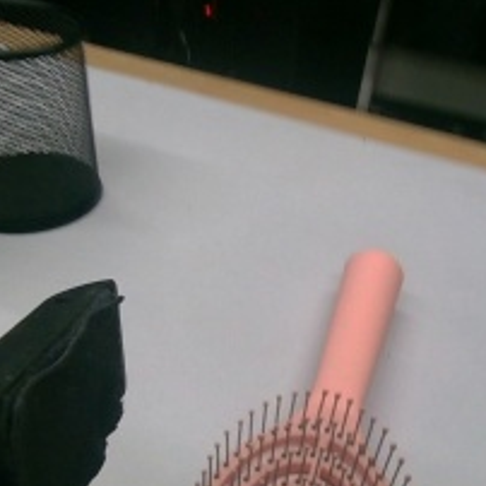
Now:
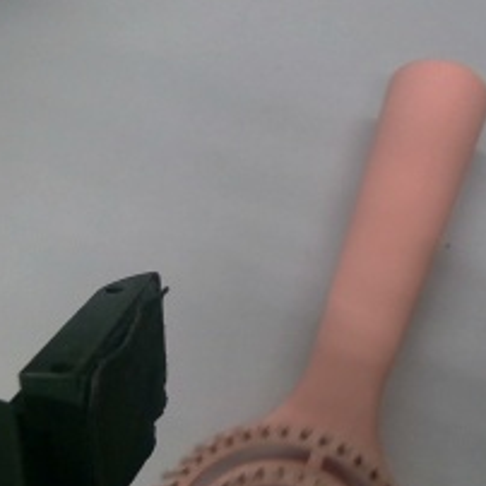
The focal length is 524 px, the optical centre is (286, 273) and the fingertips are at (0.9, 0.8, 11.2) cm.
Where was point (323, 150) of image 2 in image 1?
[304, 304]
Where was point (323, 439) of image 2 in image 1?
[328, 426]
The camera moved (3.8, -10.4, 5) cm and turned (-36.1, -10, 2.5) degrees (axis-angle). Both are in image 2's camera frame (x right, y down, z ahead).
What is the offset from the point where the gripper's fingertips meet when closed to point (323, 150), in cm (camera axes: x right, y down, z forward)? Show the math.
Same point in image 1: (304, 304)
Lens distortion: small
Without the rotation = (304, 304) rotated by (36.1, 10, -2.5) degrees = (406, -72)
Shift in y = -72 - 150 = -222 px
Pixels from centre = -72 - 273 = -345 px
Depth = (focal length × move down - pixels from centre × move ahead) / shift = (524 × (-10.4) - (-345) × 5) / (-222) = (-5449.6 - (-1725)) / (-222) = -3724.6 / (-222) = 16.8 cm
Right of the camera = (x - centre x) × depth / focal length = (323 - 286) × 16.8 / 524 = 1.2 cm
Down from the camera = (y - centre y) × depth / focal length = (150 - 273) × 16.8 / 524 = -3.9 cm
From the fingertips = (right, down, depth) - fingertips = (1.2, -3.9, 16.8) - (0.9, 0.8, 11.2) = (0.3, -4.7, 5.6) cm
If I closed now, would that point be between the fingertips? no
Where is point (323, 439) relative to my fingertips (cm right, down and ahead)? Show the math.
Same point in image 1: (328, 426)
Lens distortion: small
Without the rotation = (328, 426) rotated by (36.1, 10, -2.5) degrees = (427, 78)
Shift in y = 78 - 439 = -361 px
Pixels from centre = 78 - 273 = -195 px
Depth = (focal length × move down - pixels from centre × move ahead) / shift = (524 × (-10.4) - (-195) × 5) / (-361) = (-5449.6 - (-975)) / (-361) = -4474.6 / (-361) = 12.4 cm
Right of the camera = (x - centre x) × depth / focal length = (323 - 286) × 12.4 / 524 = 0.9 cm
Down from the camera = (y - centre y) × depth / focal length = (439 - 273) × 12.4 / 524 = 3.9 cm
From the fingertips = (right, down, depth) - fingertips = (0.9, 3.9, 12.4) - (0.9, 0.8, 11.2) = (0.0, 3.1, 1.2) cm
If I closed now, would that point be between the fingertips? no
